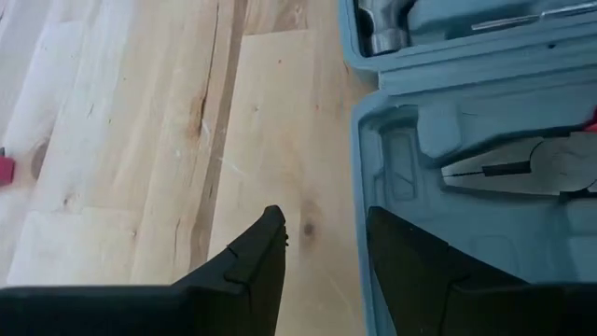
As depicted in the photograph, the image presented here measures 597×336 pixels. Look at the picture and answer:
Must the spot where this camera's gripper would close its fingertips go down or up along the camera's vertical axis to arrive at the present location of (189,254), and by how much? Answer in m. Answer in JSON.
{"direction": "down", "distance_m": 0.023}

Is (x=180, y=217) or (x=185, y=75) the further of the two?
(x=185, y=75)

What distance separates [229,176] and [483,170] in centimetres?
11.7

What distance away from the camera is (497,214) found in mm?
117

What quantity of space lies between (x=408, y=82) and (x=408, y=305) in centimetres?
8.4

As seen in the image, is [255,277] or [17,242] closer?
[255,277]

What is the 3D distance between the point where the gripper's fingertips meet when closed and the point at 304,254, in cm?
3.6

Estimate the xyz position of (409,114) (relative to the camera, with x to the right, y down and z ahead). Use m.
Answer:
(0.045, -0.023, 0.124)

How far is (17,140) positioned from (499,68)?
0.290m

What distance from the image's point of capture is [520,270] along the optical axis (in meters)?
0.112

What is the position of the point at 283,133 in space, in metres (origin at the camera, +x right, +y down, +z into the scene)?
(-0.009, -0.020, 0.158)

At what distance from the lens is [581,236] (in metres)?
0.107

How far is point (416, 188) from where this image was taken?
12.5 cm

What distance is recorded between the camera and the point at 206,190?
6.31 inches

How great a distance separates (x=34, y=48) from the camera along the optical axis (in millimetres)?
231

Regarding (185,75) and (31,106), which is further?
(31,106)

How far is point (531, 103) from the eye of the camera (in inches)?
4.48

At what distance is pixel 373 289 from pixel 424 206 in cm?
3.9

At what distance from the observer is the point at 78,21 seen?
22.7 cm

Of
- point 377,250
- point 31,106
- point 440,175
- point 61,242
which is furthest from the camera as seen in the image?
point 31,106

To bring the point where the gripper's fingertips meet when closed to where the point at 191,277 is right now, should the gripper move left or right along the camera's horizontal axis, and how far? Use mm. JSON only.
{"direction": "left", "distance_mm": 32}

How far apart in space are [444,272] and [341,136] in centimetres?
9.5

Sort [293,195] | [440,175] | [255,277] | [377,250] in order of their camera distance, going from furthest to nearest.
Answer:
[293,195] → [440,175] → [377,250] → [255,277]

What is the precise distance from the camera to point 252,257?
6.8 centimetres

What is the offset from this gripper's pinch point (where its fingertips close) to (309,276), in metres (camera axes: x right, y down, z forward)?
(-0.006, 0.028, 0.026)

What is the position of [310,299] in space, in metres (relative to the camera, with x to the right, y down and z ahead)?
(0.004, 0.056, 0.133)

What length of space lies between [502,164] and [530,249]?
3.3cm
